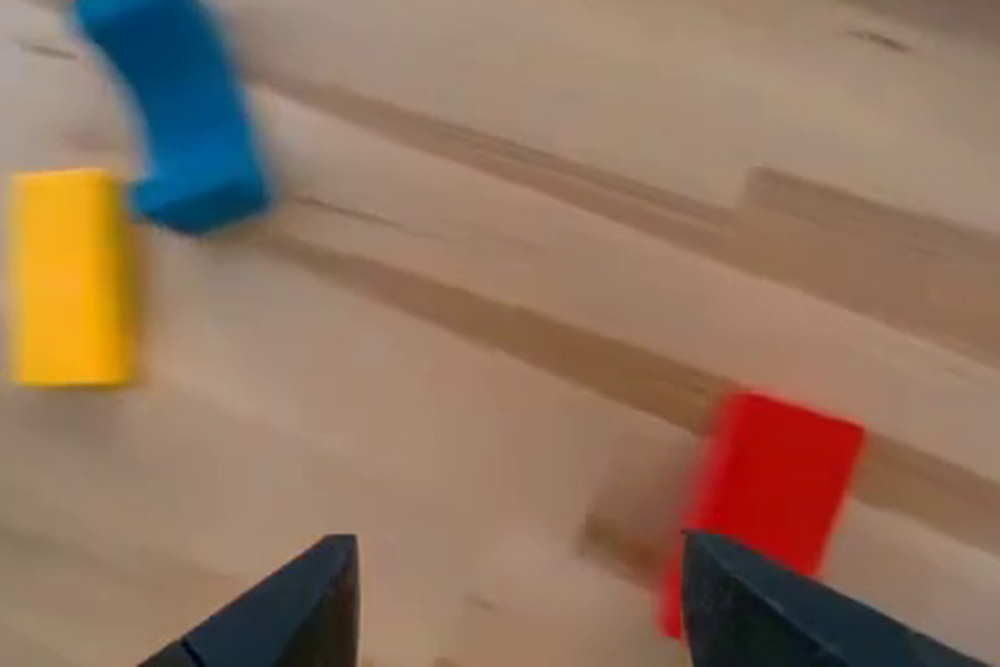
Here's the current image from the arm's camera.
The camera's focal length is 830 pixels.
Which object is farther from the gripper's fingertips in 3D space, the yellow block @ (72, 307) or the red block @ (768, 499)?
yellow block
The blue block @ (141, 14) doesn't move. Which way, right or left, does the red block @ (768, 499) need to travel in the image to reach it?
left
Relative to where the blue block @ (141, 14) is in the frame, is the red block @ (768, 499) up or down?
down
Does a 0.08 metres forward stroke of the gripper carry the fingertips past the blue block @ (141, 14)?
Nope.
